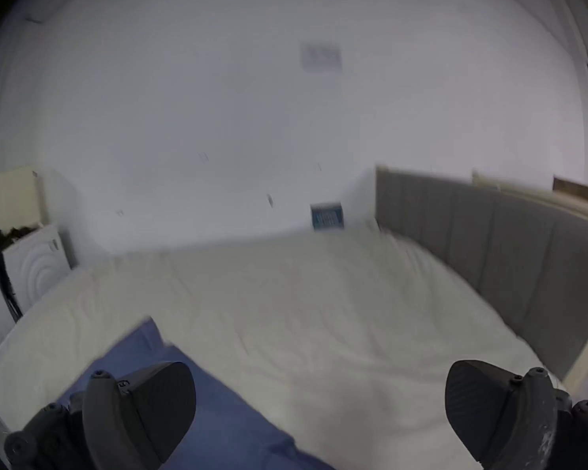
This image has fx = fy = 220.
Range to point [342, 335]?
roughly 46.4 centimeters
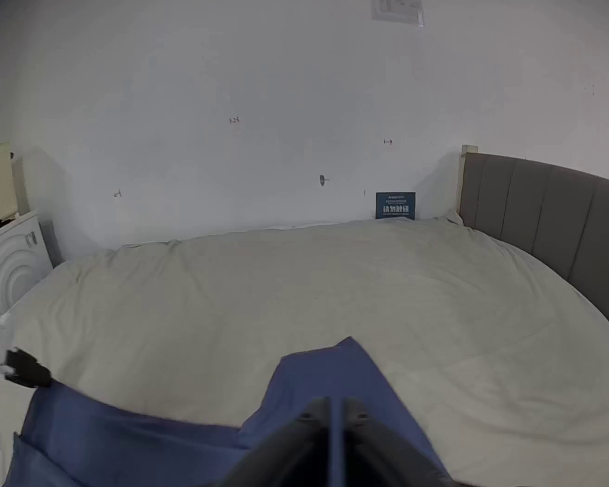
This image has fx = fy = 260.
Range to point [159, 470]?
roughly 20.1 centimeters
